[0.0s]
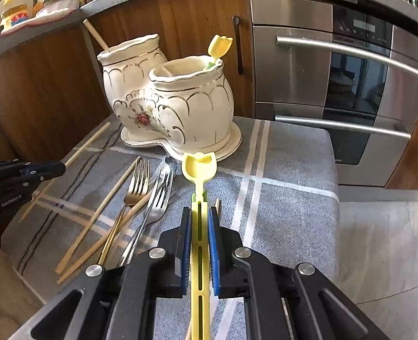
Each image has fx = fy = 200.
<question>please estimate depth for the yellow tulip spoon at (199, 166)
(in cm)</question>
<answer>roughly 14.7 cm</answer>
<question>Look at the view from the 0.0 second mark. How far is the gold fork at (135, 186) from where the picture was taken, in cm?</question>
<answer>roughly 23.8 cm</answer>
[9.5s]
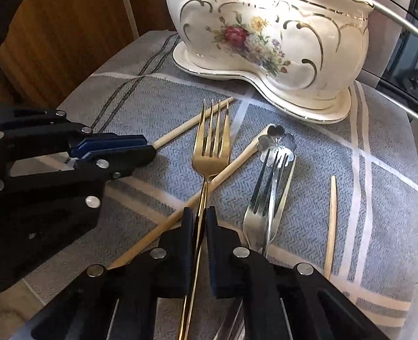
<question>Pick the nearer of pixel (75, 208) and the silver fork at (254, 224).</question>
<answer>pixel (75, 208)</answer>
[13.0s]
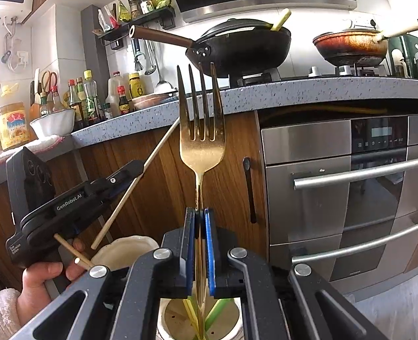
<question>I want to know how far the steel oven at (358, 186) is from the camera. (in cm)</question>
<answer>roughly 37.5 cm</answer>
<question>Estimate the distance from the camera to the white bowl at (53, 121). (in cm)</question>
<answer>roughly 51.3 cm</answer>
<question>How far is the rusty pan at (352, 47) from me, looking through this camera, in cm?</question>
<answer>roughly 43.0 cm</answer>
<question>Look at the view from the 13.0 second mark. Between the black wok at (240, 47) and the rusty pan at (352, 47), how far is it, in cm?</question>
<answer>roughly 37.6 cm</answer>
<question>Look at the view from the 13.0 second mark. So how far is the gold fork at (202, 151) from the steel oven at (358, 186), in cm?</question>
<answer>roughly 42.7 cm</answer>
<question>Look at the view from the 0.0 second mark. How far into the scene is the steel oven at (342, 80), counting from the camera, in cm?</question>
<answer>roughly 40.8 cm</answer>
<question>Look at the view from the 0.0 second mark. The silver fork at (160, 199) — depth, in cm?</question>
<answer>roughly 22.1 cm</answer>
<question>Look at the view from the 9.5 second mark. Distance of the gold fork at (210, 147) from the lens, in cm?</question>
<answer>roughly 15.3 cm</answer>
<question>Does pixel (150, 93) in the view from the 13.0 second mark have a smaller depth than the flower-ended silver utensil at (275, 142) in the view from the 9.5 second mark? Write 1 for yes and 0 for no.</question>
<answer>0</answer>
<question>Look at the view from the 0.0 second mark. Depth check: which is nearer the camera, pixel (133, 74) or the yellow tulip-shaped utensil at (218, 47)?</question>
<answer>the yellow tulip-shaped utensil at (218, 47)</answer>
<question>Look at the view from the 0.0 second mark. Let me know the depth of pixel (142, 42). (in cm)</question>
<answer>roughly 18.4 cm</answer>
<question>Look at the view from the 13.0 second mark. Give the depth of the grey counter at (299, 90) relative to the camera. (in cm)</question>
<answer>roughly 31.3 cm</answer>
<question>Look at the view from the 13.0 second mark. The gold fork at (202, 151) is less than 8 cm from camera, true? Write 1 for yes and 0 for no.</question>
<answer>0</answer>
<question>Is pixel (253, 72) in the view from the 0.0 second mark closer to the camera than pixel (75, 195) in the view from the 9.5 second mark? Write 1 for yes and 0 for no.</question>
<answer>0</answer>
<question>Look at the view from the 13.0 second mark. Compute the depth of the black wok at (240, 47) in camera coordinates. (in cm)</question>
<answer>roughly 46.3 cm</answer>
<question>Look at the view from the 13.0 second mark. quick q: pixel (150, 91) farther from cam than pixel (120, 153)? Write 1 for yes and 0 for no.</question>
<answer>1</answer>
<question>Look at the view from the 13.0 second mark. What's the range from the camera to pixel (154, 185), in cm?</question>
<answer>roughly 46.4 cm</answer>
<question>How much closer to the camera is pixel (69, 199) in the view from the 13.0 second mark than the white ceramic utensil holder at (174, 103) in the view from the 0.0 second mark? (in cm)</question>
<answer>4.1 cm</answer>
